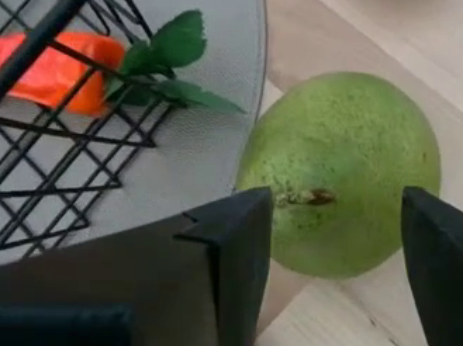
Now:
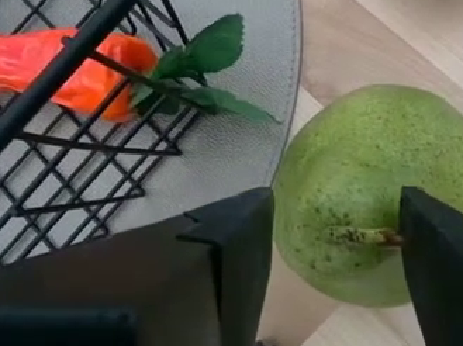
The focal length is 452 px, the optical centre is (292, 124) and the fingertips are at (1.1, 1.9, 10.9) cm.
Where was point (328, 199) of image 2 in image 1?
[273, 169]
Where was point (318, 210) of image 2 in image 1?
[264, 179]
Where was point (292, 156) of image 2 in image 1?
[248, 137]
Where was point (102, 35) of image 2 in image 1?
[61, 25]
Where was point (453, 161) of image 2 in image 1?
[396, 136]
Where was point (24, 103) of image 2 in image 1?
out of view
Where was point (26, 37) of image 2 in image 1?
[4, 40]
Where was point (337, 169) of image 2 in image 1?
[284, 144]
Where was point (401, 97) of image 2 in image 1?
[351, 81]
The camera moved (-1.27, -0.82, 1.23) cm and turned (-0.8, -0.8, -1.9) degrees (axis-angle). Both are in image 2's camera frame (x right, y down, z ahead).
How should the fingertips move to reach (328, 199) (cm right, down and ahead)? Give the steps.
In image 1: (273, 169)
Lens distortion: small
With the camera's turn undone = (273, 169) rotated by (0.8, 0.8, 1.9) degrees = (278, 162)
Shift in x = 278 - 328 = -50 px
Pixels from centre = 278 - 292 = -14 px
Depth = (focal length · move right - pixels from centre · move ahead) / shift = (452 · (-1.27) - (-14) · 1.23) / (-50) = (-574.04 - (-17.22)) / (-50) = -556.82 / (-50) = 11.1 cm
Right of the camera = (x - centre x) · depth / focal length = (328 - 292) · 11.1 / 452 = 0.9 cm
Down from the camera = (y - centre y) · depth / focal length = (199 - 124) · 11.1 / 452 = 1.8 cm
From the fingertips = (right, down, depth) - fingertips = (0.9, 1.8, 11.1) - (1.1, 1.9, 10.9) = (-0.2, -0.1, 0.2) cm
Would closing now pinch that exact spot? yes
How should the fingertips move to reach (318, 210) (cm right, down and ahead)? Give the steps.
In image 1: (264, 179)
Lens distortion: small
With the camera's turn undone = (264, 179) rotated by (0.8, 0.8, 1.9) degrees = (269, 172)
Shift in x = 269 - 318 = -49 px
Pixels from centre = 269 - 292 = -23 px
Depth = (focal length · move right - pixels from centre · move ahead) / shift = (452 · (-1.27) - (-23) · 1.23) / (-49) = (-574.04 - (-28.29)) / (-49) = -545.75 / (-49) = 11.1 cm
Right of the camera = (x - centre x) · depth / focal length = (318 - 292) · 11.1 / 452 = 0.6 cm
Down from the camera = (y - centre y) · depth / focal length = (210 - 124) · 11.1 / 452 = 2.1 cm
From the fingertips = (right, down, depth) - fingertips = (0.6, 2.1, 11.1) - (1.1, 1.9, 10.9) = (-0.5, 0.2, 0.2) cm
Would closing now pinch that exact spot? yes
